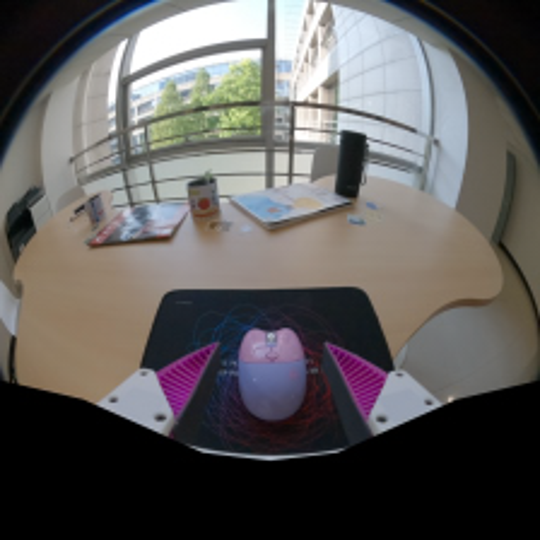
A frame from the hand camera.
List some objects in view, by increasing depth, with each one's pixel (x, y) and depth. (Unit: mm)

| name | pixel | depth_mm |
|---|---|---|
| pink and purple computer mouse | [271, 362] | 175 |
| black mouse pad | [189, 321] | 255 |
| white mug | [203, 198] | 440 |
| magazine | [150, 220] | 470 |
| black cylindrical speaker | [353, 148] | 499 |
| magazine | [283, 206] | 501 |
| small sticker | [372, 215] | 512 |
| white chair | [324, 162] | 1179 |

